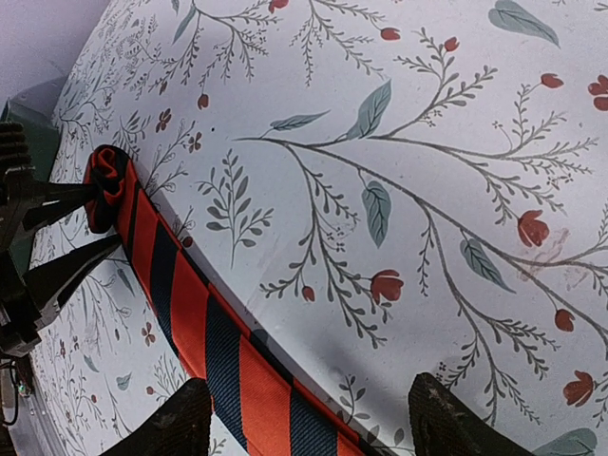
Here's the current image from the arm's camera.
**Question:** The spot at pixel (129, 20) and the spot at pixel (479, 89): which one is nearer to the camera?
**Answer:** the spot at pixel (479, 89)

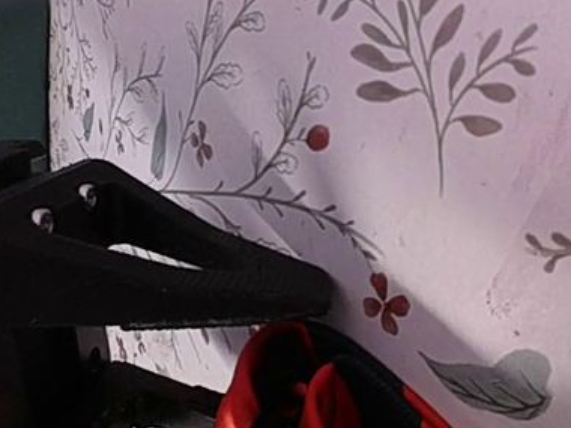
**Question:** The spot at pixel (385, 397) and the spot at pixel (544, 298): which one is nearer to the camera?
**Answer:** the spot at pixel (544, 298)

